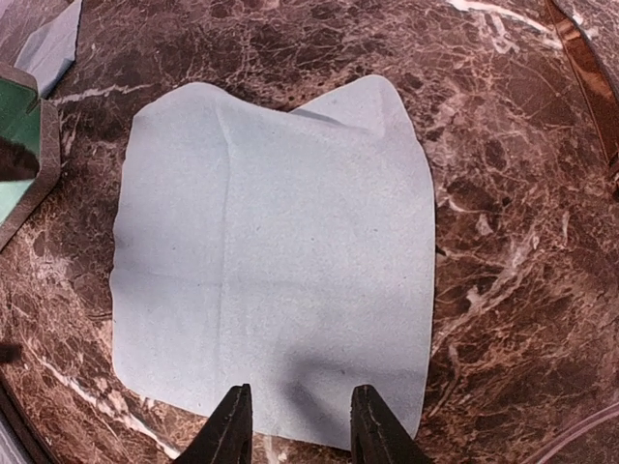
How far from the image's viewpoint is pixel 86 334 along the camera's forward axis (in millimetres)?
141

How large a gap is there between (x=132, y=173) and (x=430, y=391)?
153 mm

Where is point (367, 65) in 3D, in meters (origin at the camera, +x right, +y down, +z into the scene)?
(0.025, -0.063, 0.113)

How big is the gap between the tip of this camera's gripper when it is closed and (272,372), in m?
0.020

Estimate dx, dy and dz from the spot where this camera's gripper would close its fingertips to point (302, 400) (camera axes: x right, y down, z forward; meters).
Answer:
(0.000, 0.007, 0.012)

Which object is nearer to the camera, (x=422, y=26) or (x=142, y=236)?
(x=422, y=26)

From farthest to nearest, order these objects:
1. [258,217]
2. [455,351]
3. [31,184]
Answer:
1. [31,184]
2. [258,217]
3. [455,351]

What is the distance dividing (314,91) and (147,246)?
0.309 ft

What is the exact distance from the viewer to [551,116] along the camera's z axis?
3.55 inches

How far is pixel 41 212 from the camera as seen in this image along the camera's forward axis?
0.166 metres

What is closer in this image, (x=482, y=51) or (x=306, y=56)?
(x=482, y=51)

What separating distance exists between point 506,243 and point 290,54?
108 mm

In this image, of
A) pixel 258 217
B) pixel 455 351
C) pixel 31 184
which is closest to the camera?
pixel 455 351

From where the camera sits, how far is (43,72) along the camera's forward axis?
193mm

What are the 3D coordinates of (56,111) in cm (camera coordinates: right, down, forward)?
(-16.2, -8.0, 16.9)

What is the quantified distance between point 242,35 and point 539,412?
0.632ft

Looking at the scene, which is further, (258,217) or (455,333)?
(258,217)

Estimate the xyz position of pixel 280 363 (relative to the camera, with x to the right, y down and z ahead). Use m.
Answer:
(-0.007, 0.046, 0.110)

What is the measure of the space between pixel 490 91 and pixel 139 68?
16.9 cm

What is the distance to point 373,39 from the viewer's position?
113 mm

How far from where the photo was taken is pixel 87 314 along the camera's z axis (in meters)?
0.142

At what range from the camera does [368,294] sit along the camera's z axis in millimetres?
104

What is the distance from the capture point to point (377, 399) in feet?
0.267

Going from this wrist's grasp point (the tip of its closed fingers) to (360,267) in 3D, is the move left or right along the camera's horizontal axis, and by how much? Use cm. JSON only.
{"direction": "right", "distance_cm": 1.9}

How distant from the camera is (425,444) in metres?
0.091

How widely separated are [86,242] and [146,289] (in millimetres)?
51

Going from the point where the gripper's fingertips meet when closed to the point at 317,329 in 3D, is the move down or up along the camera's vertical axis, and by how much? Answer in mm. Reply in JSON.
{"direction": "up", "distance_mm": 20}
